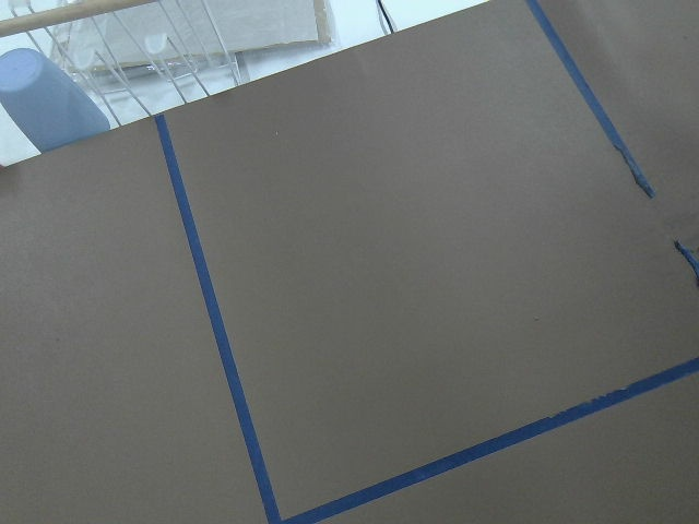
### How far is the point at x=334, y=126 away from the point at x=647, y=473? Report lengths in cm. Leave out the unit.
40

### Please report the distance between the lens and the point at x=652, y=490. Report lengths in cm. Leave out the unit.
39

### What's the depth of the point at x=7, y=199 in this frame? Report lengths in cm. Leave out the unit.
49

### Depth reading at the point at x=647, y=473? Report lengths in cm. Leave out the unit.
39

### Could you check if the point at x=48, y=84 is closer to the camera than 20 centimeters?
No

